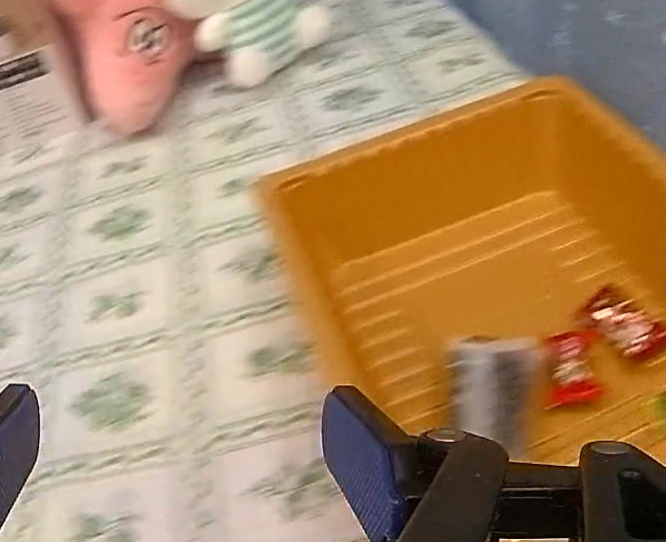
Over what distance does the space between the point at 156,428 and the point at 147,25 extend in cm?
41.4

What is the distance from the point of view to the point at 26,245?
0.558m

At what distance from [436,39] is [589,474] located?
62.8 centimetres

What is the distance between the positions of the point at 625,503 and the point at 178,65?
2.183ft

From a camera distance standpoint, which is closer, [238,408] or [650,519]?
[650,519]

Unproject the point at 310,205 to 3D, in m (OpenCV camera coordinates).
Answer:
(-0.013, -0.039, 0.449)

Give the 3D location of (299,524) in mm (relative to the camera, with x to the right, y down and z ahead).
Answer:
(-12, 119, 341)

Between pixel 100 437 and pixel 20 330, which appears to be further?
pixel 20 330

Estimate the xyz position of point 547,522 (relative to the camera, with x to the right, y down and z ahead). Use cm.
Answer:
(2.8, 3.2, 9.0)

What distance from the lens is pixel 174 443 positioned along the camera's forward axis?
0.392m

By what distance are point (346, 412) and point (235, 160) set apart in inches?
18.89

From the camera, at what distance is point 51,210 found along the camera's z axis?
58.8 centimetres

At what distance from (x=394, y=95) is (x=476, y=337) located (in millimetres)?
284

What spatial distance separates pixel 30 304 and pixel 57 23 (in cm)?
30.9

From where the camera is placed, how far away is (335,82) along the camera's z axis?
2.129ft

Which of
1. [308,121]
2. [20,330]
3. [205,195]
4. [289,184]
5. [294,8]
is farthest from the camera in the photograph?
[294,8]

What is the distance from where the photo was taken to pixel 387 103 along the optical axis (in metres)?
0.602

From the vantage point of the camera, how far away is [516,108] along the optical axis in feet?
1.501

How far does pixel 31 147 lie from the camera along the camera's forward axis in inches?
27.08

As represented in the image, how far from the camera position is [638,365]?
14.29 inches

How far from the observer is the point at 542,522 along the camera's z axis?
9.0cm

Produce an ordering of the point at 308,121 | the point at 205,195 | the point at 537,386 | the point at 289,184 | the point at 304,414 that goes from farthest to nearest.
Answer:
the point at 308,121, the point at 205,195, the point at 289,184, the point at 304,414, the point at 537,386

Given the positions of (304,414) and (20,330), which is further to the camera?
(20,330)
